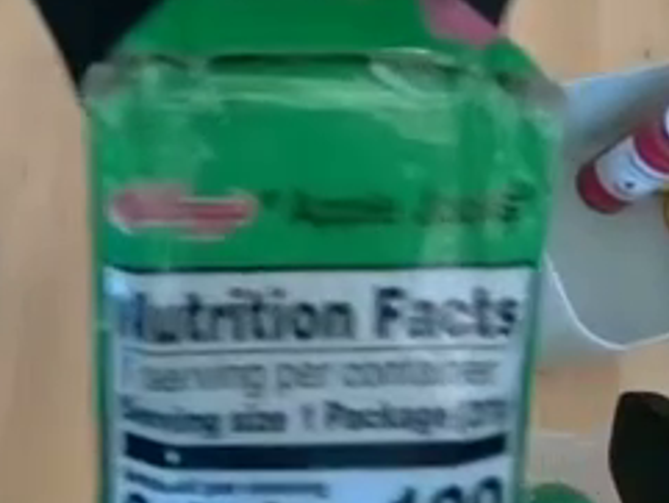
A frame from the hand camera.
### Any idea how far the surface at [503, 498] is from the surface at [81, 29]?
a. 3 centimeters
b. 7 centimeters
b. 7 centimeters

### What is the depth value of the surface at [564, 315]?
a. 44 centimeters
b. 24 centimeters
a. 44 centimeters

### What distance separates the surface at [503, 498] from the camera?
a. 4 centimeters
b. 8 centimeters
b. 8 centimeters

